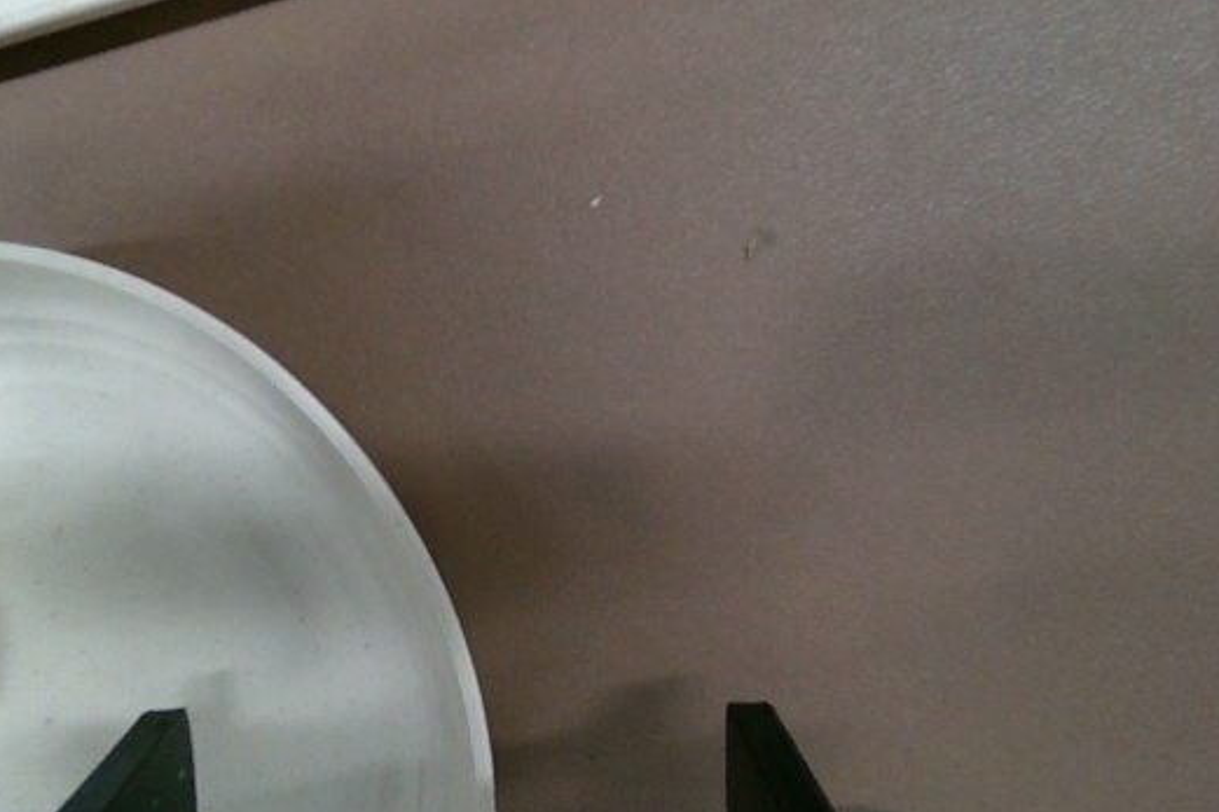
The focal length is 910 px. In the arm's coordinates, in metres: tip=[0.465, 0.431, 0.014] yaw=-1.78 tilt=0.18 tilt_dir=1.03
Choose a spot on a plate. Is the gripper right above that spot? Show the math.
Plate: at (127, 518)
Spot straight below the gripper: (461, 721)
Offset right in the image ~ -0.068 m
Offset up in the image ~ 0.036 m
Image right, in the arm's axes = (cos(yaw), sin(yaw)) = (cos(-1.78), sin(-1.78)) = (-0.208, -0.978)
Image up, in the arm's axes = (-sin(yaw), cos(yaw)) = (0.978, -0.208)
Move = offset right * image right + offset up * image up = -0.068 * (-0.208, -0.978) + 0.036 * (0.978, -0.208) = (0.049, 0.059) m
Goal = tip + move = (0.465, 0.431) + (0.049, 0.059) = (0.514, 0.490) m
Length of the move = sqrt(0.049**2 + 0.059**2) = 0.077 m
Lined up (within 0.02 m)? 0.077 >= 0.02, so no
